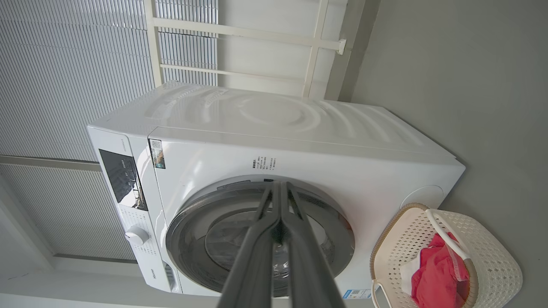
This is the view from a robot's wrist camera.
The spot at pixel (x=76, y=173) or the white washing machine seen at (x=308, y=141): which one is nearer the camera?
white washing machine seen at (x=308, y=141)
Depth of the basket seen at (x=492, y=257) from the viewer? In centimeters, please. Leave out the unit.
34.1
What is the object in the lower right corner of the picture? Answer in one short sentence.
It is a cream-coloured basket with holes in its sides, holding some cloth.
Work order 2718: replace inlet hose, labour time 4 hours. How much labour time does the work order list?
4 hours
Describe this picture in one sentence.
A sideways view shows a white front-loading washing machine with a basket of laundry beside it, white railings behind it, and a dark gripper in the foreground.
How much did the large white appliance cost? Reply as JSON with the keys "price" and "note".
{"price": null, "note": "The price can't be told from the photo."}
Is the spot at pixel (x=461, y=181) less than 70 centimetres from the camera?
Yes.
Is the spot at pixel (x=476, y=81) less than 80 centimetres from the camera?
Yes.
